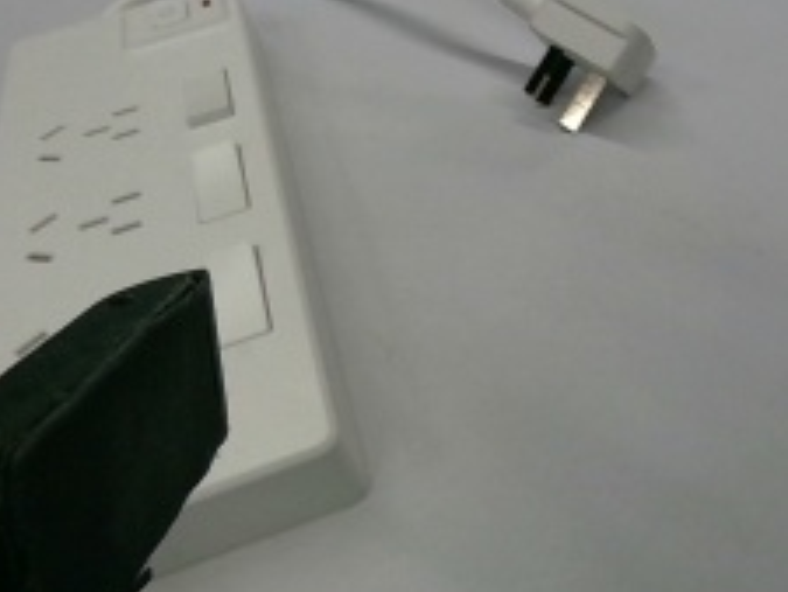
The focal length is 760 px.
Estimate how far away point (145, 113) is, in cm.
23.9
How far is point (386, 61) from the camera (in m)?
0.286
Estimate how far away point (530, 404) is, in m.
0.182
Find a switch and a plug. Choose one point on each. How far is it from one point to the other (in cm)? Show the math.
Switch: pixel (243, 306), depth ≈ 18.1 cm
Plug: pixel (593, 36), depth ≈ 22.7 cm
Offset in the image plane ≈ 11.7 cm
Depth offset = 22.7 − 18.1 = 4.6 cm
Straight-line distance = √(offset in the image plane² + depth offset²) = √(11.7² + 4.6²) = 12.6 cm
